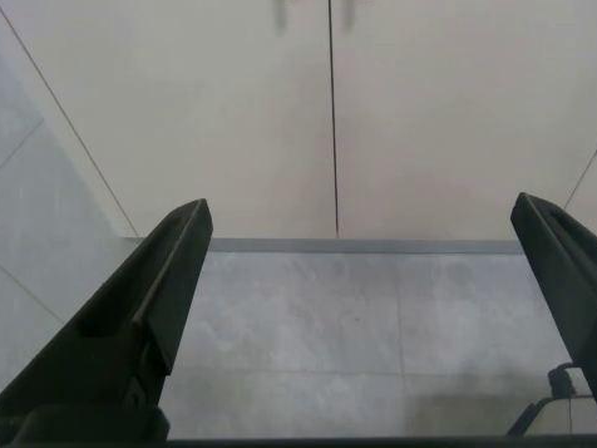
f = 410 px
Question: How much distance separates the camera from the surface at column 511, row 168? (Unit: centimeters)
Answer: 62.7

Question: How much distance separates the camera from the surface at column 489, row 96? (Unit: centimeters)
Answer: 53.8

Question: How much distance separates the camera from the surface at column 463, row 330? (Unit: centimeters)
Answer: 73.5

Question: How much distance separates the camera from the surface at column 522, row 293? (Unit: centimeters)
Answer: 77.8

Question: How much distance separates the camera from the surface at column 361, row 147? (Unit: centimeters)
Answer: 61.8

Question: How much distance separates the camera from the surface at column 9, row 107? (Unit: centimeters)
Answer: 57.0

